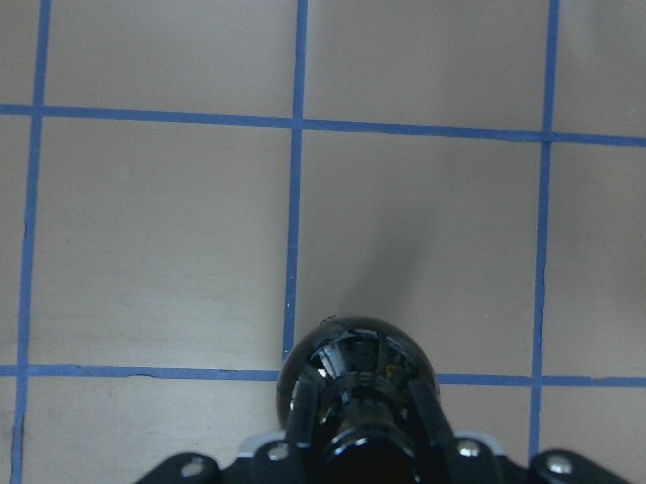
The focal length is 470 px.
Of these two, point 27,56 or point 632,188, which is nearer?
point 27,56

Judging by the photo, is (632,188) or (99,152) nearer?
(99,152)

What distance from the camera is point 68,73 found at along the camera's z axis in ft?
1.431

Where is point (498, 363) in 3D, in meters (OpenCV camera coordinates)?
(0.165, 0.119, 0.452)

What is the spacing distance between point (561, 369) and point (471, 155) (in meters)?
0.227

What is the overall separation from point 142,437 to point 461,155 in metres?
0.403

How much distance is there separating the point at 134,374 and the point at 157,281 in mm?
89

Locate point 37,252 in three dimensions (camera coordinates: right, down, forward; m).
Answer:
(-0.268, 0.011, 0.431)

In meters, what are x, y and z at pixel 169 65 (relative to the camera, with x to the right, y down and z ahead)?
(-0.150, -0.167, 0.441)

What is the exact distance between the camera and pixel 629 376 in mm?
459

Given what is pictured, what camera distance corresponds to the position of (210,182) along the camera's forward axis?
0.441m

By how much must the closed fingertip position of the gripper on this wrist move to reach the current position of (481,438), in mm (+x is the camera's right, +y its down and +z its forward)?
(27, -9, -44)

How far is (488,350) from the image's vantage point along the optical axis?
17.78 inches

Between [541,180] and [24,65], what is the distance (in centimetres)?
50.5

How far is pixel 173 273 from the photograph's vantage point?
1.434 feet

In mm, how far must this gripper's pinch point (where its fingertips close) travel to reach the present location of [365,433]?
38

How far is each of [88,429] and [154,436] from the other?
0.061 meters

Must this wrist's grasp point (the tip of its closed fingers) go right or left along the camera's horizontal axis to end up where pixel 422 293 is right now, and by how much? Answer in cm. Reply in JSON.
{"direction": "right", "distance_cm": 8.0}

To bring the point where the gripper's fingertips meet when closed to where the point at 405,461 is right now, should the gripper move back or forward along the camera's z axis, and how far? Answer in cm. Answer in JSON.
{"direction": "back", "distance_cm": 4.0}

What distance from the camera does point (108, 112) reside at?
43.7 centimetres

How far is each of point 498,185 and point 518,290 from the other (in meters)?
0.105

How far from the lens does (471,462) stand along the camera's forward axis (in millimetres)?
108

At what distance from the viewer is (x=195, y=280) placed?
0.438 metres

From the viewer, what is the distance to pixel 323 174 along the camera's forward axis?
1.467 feet
